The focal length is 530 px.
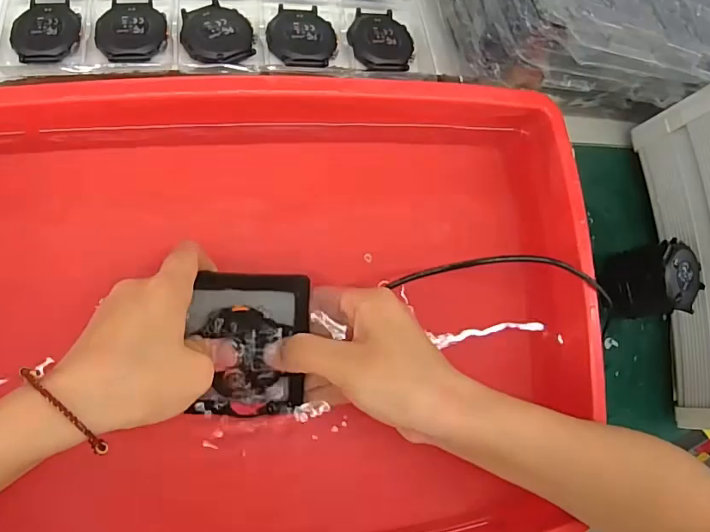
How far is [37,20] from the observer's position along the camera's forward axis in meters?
0.271

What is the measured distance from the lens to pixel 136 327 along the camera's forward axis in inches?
8.85

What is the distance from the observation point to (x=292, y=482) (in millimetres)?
280

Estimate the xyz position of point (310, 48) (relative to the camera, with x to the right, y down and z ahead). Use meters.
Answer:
(-0.025, -0.147, 0.339)

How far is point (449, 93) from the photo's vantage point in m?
0.310

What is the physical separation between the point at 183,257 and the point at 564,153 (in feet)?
0.828

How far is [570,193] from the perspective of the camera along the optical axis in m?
0.329

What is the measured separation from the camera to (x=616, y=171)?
44.5 cm

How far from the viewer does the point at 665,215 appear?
421 millimetres

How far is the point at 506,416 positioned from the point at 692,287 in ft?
0.722

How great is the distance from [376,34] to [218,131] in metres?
0.152

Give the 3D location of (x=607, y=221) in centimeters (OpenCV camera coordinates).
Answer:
(23.3, -3.8, 44.0)

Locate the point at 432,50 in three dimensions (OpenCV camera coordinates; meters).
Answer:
(0.063, -0.157, 0.366)

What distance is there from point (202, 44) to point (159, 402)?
22.6cm

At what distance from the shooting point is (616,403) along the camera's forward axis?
0.421 metres

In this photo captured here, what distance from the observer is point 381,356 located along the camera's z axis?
0.837 ft
